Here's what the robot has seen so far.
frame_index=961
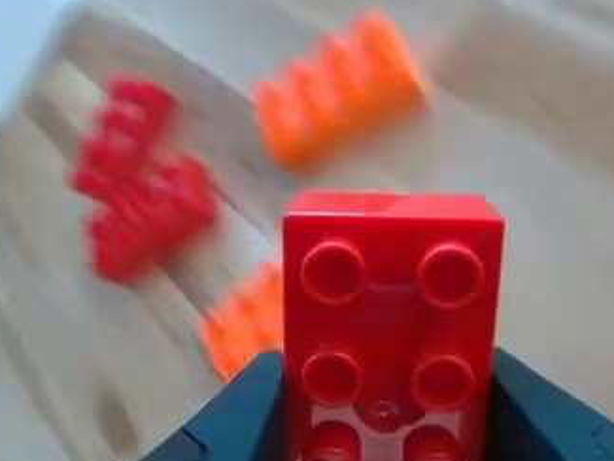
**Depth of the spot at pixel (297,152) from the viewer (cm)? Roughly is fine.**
Its depth is about 25 centimeters.

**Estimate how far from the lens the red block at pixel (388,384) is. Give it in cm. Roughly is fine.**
Roughly 9 centimeters.

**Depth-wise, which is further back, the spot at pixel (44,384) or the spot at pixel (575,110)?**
Probably the spot at pixel (44,384).

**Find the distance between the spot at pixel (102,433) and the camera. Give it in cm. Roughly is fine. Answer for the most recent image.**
Approximately 27 centimeters.

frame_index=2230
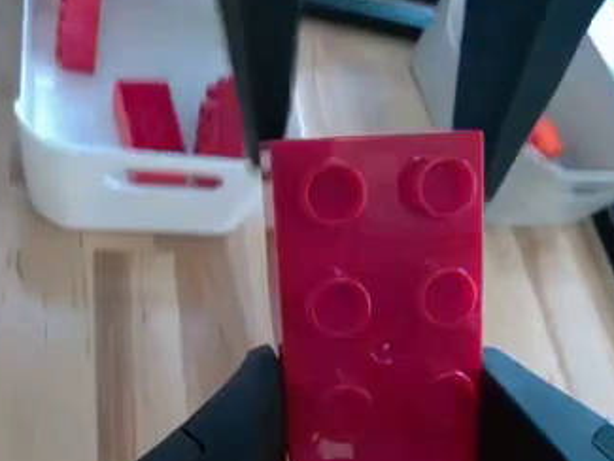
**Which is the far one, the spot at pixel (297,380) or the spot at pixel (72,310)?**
That would be the spot at pixel (72,310).

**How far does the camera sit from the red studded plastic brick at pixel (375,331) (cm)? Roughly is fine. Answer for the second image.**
Looks like 9 centimeters.

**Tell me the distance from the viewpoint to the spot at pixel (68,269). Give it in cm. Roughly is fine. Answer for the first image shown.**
Somewhere near 32 centimeters.

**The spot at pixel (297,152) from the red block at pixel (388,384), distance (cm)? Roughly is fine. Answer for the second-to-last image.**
~17 centimeters

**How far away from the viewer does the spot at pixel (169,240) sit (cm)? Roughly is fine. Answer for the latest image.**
I'd estimate 36 centimeters.

